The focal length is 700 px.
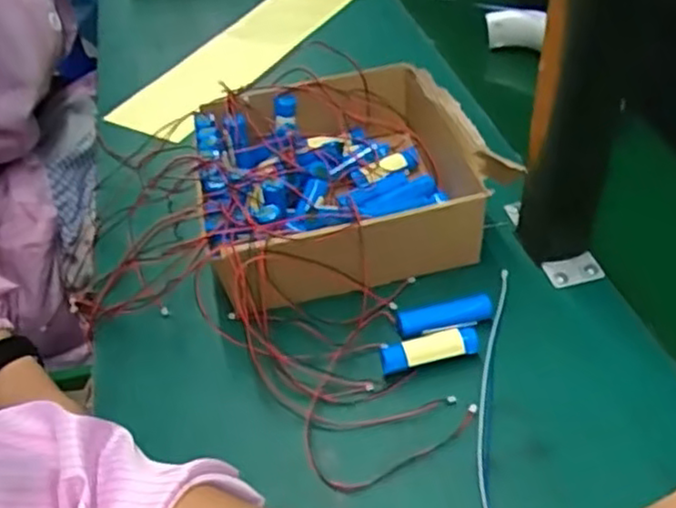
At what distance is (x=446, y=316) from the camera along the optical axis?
1.653ft

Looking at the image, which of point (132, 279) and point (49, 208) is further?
point (49, 208)

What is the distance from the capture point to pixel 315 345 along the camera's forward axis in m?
0.50

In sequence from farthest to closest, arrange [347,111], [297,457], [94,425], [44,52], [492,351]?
[44,52] > [347,111] > [492,351] > [297,457] > [94,425]

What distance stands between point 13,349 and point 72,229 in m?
0.31

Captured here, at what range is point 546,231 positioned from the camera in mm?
545

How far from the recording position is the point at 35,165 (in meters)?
0.81

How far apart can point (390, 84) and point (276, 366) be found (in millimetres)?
304

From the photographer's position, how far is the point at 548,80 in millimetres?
475

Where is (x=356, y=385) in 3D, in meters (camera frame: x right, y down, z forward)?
(0.012, 0.090, 0.479)

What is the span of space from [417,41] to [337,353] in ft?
1.45

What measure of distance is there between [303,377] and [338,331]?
44 mm

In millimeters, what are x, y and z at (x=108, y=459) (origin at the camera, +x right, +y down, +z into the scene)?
(-111, 100, 337)

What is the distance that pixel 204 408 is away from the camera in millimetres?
498

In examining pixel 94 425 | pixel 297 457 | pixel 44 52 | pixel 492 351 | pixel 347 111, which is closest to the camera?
pixel 94 425

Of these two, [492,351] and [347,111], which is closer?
[492,351]

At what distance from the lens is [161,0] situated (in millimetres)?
934

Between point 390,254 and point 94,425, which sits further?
point 390,254

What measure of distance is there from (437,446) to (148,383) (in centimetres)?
21.6

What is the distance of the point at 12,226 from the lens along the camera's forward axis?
2.496 feet

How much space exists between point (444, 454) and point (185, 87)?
1.851 feet

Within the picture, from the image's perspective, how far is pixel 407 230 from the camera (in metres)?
0.51

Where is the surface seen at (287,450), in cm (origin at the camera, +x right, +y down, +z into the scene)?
(-3.3, 12.9, 45.8)
